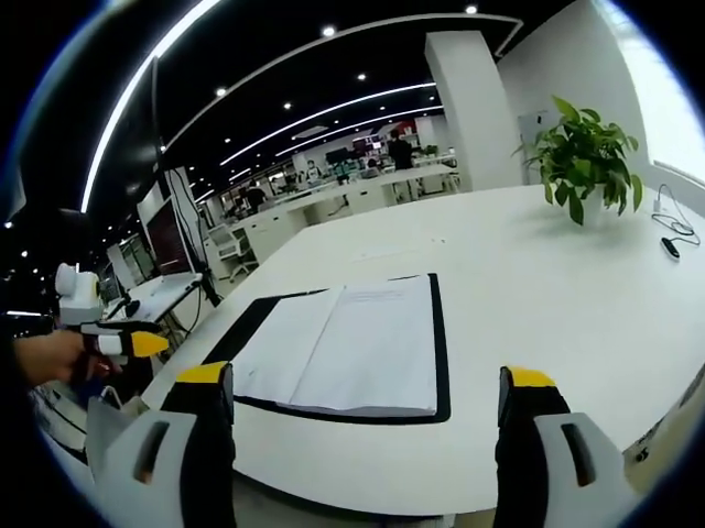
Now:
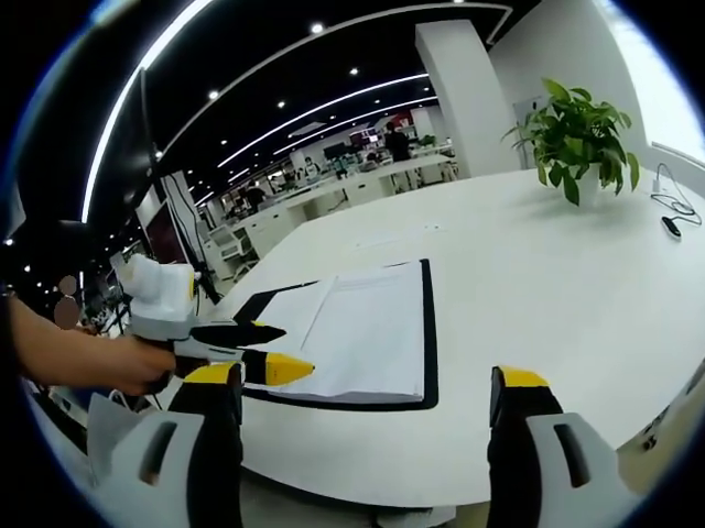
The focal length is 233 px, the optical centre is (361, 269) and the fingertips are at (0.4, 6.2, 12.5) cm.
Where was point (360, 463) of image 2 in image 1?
[373, 475]
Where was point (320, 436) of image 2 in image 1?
[330, 448]
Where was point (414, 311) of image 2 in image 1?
[425, 326]
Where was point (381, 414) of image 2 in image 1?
[394, 427]
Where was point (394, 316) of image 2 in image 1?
[405, 330]
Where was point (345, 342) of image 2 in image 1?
[356, 356]
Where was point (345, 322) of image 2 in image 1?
[355, 335]
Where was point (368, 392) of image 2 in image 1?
[381, 406]
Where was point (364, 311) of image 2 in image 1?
[374, 324]
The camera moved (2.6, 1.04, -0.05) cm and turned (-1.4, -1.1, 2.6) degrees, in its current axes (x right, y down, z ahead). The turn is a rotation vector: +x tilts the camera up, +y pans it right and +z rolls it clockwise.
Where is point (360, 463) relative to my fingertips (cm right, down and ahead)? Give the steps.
Match in image 1: (373, 475)
Lens distortion: too large to triangulate
Depth ≈ 16.7 cm
Right of the camera ≈ -0.1 cm
Down from the camera ≈ 18.8 cm
Offset = (right, down, depth) - fingertips = (-0.1, 18.8, 16.7) - (0.4, 6.2, 12.5) = (-0.5, 12.6, 4.2) cm
Would closing now pinch that exact spot? no
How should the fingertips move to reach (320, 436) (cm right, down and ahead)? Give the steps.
Match in image 1: (330, 448)
Lens distortion: too large to triangulate
Depth ≈ 20.6 cm
Right of the camera ≈ -4.6 cm
Down from the camera ≈ 18.4 cm
Offset = (right, down, depth) - fingertips = (-4.6, 18.4, 20.6) - (0.4, 6.2, 12.5) = (-5.0, 12.2, 8.1) cm
Would closing now pinch that exact spot? no
